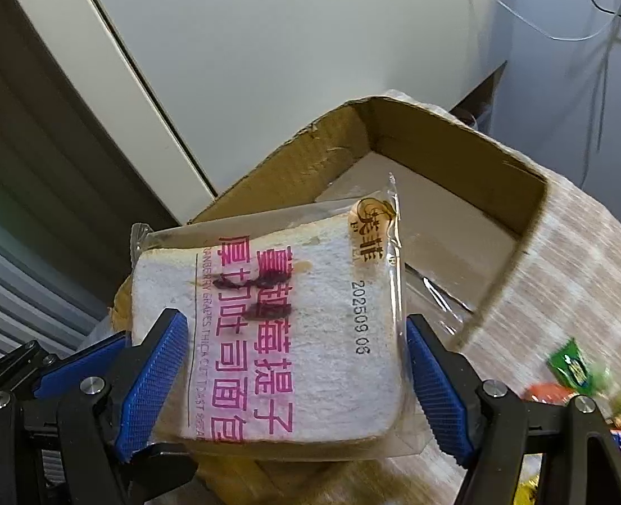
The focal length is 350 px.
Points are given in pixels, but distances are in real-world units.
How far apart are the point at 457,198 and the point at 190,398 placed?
0.764ft

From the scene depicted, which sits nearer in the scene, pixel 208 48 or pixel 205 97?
pixel 208 48

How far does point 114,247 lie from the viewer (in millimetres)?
395

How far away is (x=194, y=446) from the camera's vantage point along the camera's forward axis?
11.3 cm

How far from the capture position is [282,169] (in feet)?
0.813

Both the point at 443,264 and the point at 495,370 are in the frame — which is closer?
the point at 495,370

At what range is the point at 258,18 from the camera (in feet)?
0.711

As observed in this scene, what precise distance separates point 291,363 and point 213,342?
30 millimetres

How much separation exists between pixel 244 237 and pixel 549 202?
24.9 cm

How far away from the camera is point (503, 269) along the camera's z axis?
21.4cm

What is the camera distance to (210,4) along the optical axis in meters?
0.186

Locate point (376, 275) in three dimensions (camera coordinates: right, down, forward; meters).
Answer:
(0.021, 0.008, 0.109)

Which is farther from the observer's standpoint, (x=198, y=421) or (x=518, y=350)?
(x=518, y=350)

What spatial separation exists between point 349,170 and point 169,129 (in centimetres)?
15.1

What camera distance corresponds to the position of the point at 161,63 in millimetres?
193

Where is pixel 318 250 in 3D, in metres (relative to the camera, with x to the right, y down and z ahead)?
(0.003, -0.001, 0.116)

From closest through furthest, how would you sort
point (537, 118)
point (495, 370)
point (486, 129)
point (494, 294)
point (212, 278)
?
point (212, 278) < point (495, 370) < point (494, 294) < point (537, 118) < point (486, 129)

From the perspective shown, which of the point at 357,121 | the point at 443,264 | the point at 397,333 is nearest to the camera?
the point at 397,333

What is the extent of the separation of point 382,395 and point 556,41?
2.199 ft

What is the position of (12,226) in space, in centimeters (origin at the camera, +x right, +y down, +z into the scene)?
(-33.9, -2.1, 28.5)

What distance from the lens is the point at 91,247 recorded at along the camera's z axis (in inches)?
14.61

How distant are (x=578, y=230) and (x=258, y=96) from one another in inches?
11.33

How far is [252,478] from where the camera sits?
182mm
